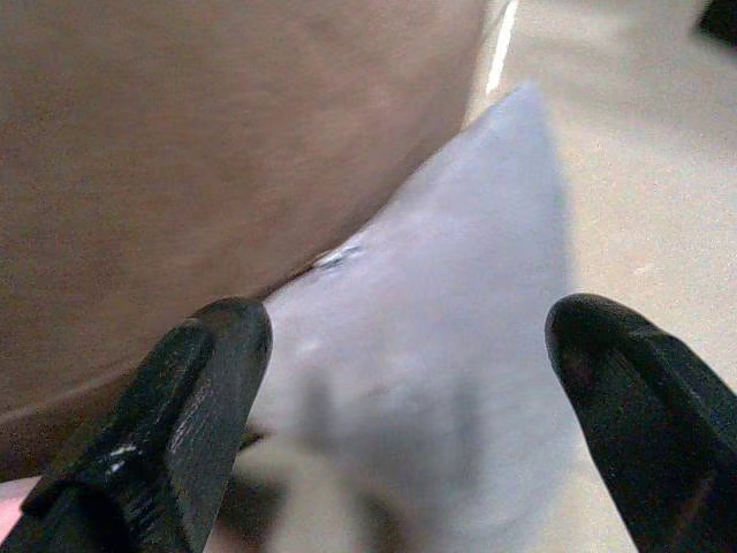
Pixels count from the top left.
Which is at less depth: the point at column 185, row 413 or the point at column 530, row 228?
The point at column 185, row 413

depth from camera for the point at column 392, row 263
24.2cm

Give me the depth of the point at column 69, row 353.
21.7cm

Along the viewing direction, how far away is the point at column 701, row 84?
85.8cm

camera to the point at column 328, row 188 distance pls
26.0cm

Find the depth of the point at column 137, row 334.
22.3cm

